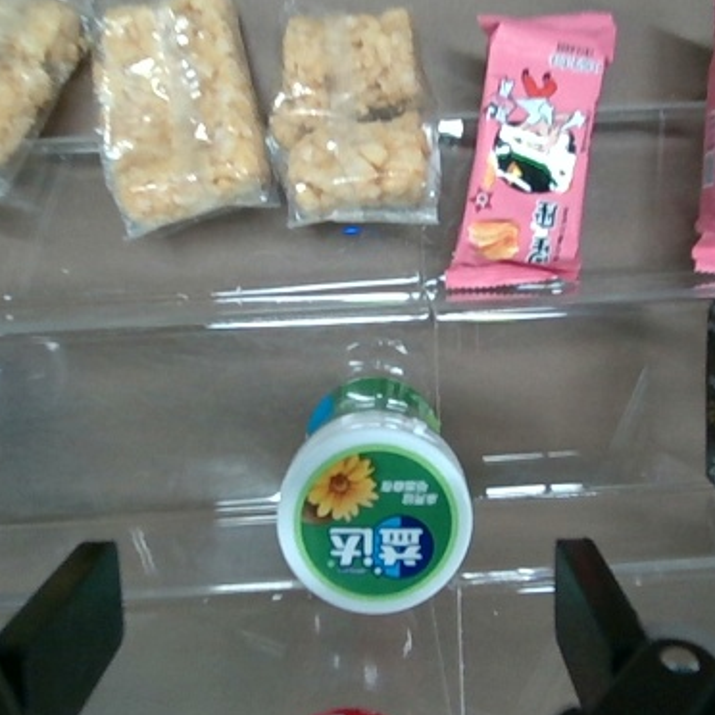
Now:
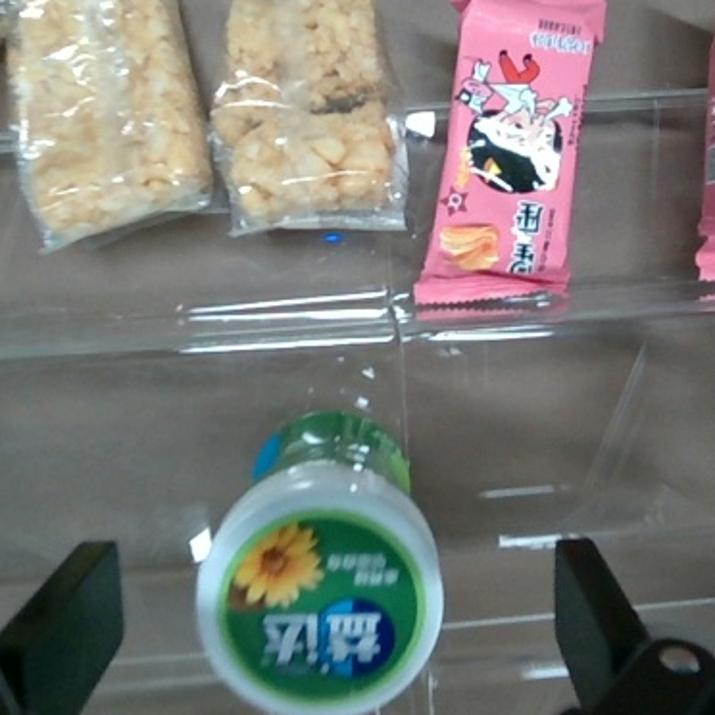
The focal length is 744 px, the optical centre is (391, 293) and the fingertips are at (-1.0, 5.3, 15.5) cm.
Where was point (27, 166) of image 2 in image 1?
[111, 164]
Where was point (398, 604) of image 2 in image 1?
[437, 521]
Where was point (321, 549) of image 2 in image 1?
[376, 476]
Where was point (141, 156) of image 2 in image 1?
[210, 157]
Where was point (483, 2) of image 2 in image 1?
[508, 27]
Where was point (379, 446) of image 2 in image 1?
[417, 406]
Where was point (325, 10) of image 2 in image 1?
[369, 30]
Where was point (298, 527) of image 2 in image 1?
[359, 458]
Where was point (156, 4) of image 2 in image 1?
[222, 25]
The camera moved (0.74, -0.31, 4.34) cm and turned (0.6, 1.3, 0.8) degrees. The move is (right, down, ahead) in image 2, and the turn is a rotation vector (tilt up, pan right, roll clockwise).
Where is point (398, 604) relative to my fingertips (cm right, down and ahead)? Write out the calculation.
In image 1: (437, 521)
Lens distortion: small
Without the rotation = (437, 521) rotated by (-0.6, -1.3, -0.8) degrees = (423, 529)
Shift in y = 529 - 604 = -75 px
Pixels from centre = 529 - 293 = 236 px
Depth = (focal length * move down - pixels from centre * move ahead) / shift = (744 * (-0.31) - 236 * 4.34) / (-75) = (-230.64 - 1024.24) / (-75) = -1254.88 / (-75) = 16.7 cm
Right of the camera = (x - centre x) * depth / focal length = (398 - 391) * 16.7 / 744 = 0.2 cm
Down from the camera = (y - centre y) * depth / focal length = (604 - 293) * 16.7 / 744 = 7.0 cm
Offset = (right, down, depth) - fingertips = (0.2, 7.0, 16.7) - (-1.0, 5.3, 15.5) = (1.2, 1.7, 1.2) cm
Between the fingers? no
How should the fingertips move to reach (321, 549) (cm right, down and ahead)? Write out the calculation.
In image 1: (376, 476)
Lens distortion: small
Without the rotation = (376, 476) rotated by (-0.6, -1.3, -0.8) degrees = (362, 485)
Shift in y = 485 - 549 = -64 px
Pixels from centre = 485 - 293 = 192 px
Depth = (focal length * move down - pixels from centre * move ahead) / shift = (744 * (-0.31) - 192 * 4.34) / (-64) = (-230.64 - 833.28) / (-64) = -1063.92 / (-64) = 16.6 cm
Right of the camera = (x - centre x) * depth / focal length = (321 - 391) * 16.6 / 744 = -1.6 cm
Down from the camera = (y - centre y) * depth / focal length = (549 - 293) * 16.6 / 744 = 5.7 cm
Offset = (right, down, depth) - fingertips = (-1.6, 5.7, 16.6) - (-1.0, 5.3, 15.5) = (-0.6, 0.4, 1.1) cm
Between the fingers? maybe
